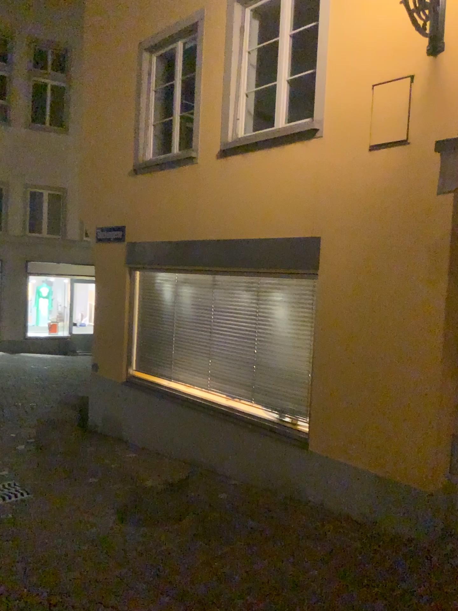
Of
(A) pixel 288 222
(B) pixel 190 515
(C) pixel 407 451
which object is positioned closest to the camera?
(C) pixel 407 451

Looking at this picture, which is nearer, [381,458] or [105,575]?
[105,575]

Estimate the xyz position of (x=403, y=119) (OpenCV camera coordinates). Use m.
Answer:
(1.30, -1.33, 3.78)

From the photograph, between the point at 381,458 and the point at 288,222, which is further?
the point at 288,222

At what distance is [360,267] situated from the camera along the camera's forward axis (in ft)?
13.3

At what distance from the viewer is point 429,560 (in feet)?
11.2

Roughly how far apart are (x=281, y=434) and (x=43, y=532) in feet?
7.06

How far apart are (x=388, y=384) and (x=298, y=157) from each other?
212 cm

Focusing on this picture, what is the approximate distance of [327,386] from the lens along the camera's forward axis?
14.0ft

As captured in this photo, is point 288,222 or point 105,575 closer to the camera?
point 105,575

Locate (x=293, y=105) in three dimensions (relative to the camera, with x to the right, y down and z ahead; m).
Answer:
(0.60, -1.78, 4.66)

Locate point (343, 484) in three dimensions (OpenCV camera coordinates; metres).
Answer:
(0.94, 1.51, 4.14)

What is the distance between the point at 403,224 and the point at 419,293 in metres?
0.53

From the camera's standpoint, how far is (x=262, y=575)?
3234 mm

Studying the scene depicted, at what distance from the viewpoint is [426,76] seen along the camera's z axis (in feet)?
12.0

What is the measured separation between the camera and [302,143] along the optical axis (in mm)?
4516

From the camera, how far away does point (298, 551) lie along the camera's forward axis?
3529mm

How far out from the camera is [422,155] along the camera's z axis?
3670 millimetres

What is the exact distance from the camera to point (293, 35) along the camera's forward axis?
469cm

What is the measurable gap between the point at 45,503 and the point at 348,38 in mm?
4664

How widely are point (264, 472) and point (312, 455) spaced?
2.08 ft

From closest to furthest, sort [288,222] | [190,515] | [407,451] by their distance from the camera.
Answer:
[407,451], [190,515], [288,222]

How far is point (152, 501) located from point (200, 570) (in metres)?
1.06
